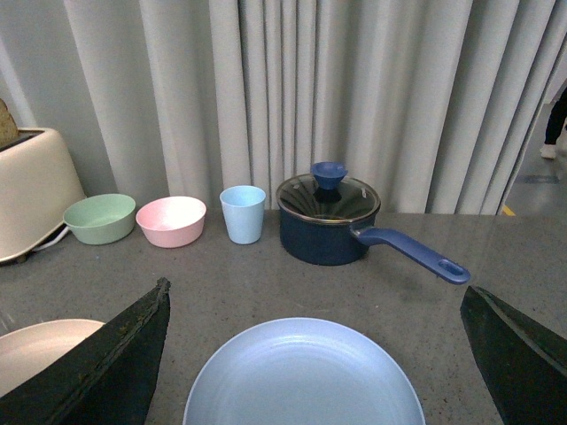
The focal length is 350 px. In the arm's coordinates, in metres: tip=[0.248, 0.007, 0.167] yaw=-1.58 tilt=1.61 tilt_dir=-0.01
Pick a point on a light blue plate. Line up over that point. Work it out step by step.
Light blue plate: at (306, 377)
Spot straight below the gripper: below the image
Gap right in the image ≈ 0.009 m
Gap up in the image ≈ 0.174 m
Image right, in the arm's axes = (cos(yaw), sin(yaw)) = (cos(-1.58), sin(-1.58)) = (-0.009, -1.000)
Image up, in the arm's axes = (-sin(yaw), cos(yaw)) = (1.000, -0.009)
Move = gap right × image right + gap up × image up = 0.009 × (-0.009, -1.000) + 0.174 × (1.000, -0.009) = (0.174, -0.011) m
New position = tip + move = (0.248, 0.007) + (0.174, -0.011) = (0.422, -0.004) m
Distance to move = √(0.174² + (-0.011)²) = 0.174 m
Lined up before moving (within 0.02 m)? 0.174 ≥ 0.02, so no
